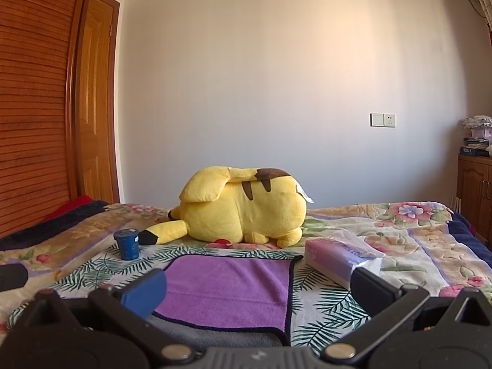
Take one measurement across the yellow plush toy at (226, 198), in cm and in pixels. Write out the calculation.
Actual size ≈ 21.8 cm
Edge pixels: (225, 239), (227, 167)
Size in the image = √((227 - 225)² + (239 - 167)²) = 72 px
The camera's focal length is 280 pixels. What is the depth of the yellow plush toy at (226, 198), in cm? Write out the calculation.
Depth = focal length · actual size / size in the image = 280 · 21.8 / 72 = 84.8 cm
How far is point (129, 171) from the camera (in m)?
2.01
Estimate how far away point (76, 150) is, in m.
0.95
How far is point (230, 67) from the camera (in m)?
1.72
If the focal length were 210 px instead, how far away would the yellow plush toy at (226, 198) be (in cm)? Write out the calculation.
Depth = focal length · actual size / size in the image = 210 · 21.8 / 72 = 63.6 cm
